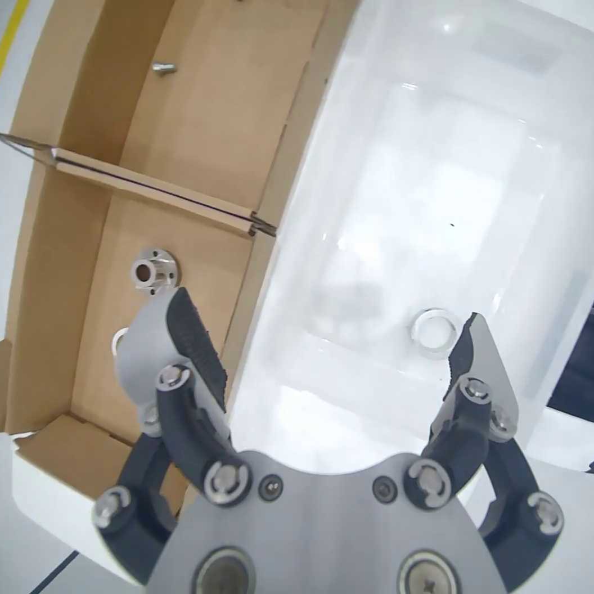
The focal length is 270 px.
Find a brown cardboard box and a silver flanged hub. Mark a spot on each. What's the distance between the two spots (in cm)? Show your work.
Brown cardboard box: at (186, 161), depth ≈ 28.4 cm
Silver flanged hub: at (153, 271), depth ≈ 27.6 cm
Difference across the image ≈ 12.3 cm
Depth difference = 28.4 - 27.6 = 0.8 cm
Straight-line distance = √(difference across the image² + depth difference²) = √(12.3² + 0.8²) = 12.3 cm
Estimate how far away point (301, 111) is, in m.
0.220
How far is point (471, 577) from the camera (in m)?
0.046
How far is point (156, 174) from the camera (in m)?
0.289
